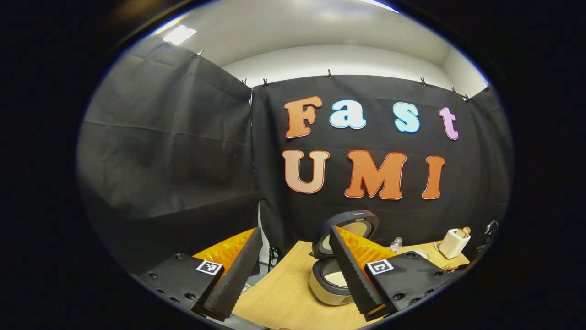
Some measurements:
What's the depth of the spot at pixel x=295, y=258 in this frame?
67.8 centimeters
What's the depth of the spot at pixel x=281, y=223 in this frame?
109.1 centimeters
What's the depth of the spot at pixel x=315, y=163 in this frame?
90.3 centimeters
What's the depth of the spot at pixel x=408, y=224 in this frame?
65.5 centimeters
What's the depth of the spot at pixel x=177, y=191 in this frame?
47.7 centimeters
What's the depth of the spot at pixel x=272, y=251 in this frame?
107.0 centimeters
Measure how far the spot at pixel x=315, y=163 and the spot at pixel x=200, y=92 are from each other.
85.1 centimeters
